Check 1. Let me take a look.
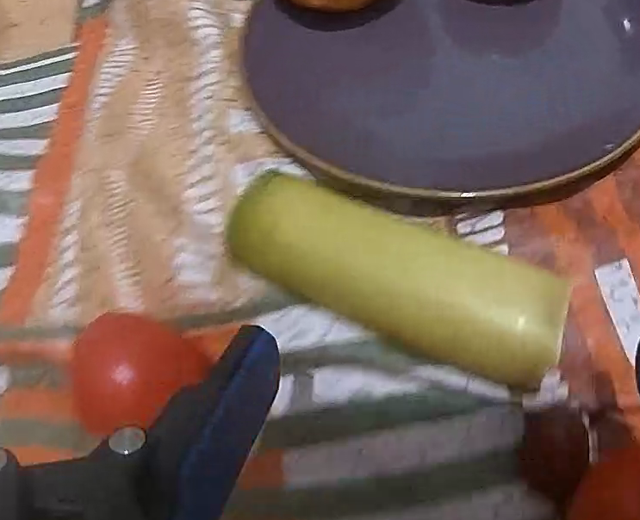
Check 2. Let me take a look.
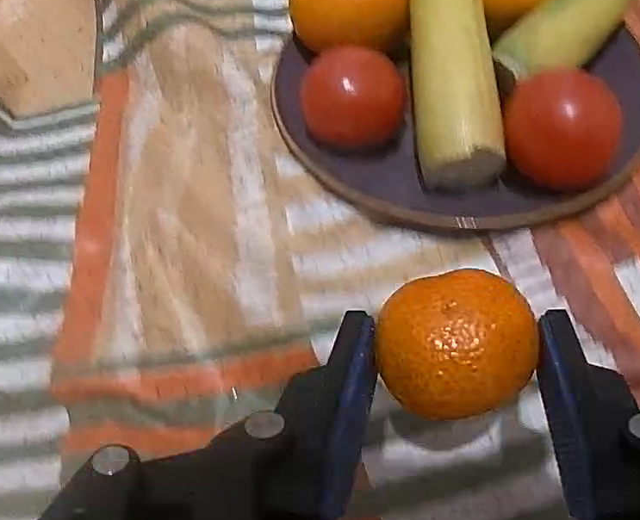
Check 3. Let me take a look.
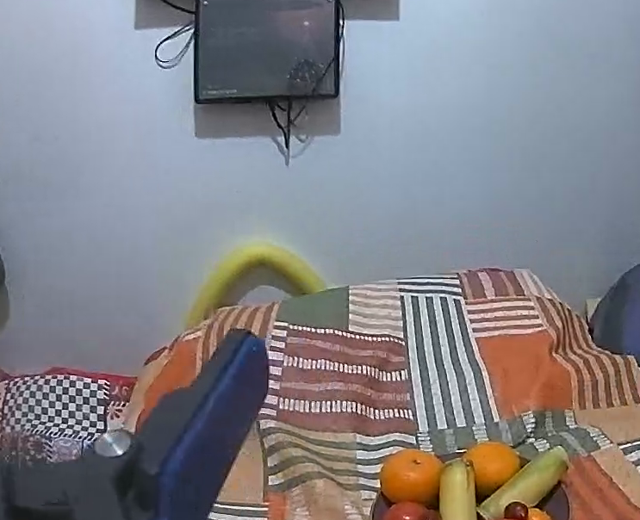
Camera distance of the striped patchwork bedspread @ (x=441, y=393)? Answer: 67.6cm
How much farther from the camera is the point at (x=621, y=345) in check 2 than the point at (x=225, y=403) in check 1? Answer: 7.1cm
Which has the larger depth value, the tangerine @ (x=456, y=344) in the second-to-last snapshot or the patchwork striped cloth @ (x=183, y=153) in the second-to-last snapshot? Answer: the patchwork striped cloth
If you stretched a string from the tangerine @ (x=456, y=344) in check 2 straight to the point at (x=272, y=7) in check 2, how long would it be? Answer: 26.9cm
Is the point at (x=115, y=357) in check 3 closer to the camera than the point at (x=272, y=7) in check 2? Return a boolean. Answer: false
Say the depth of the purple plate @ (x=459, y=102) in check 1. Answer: 19.5cm
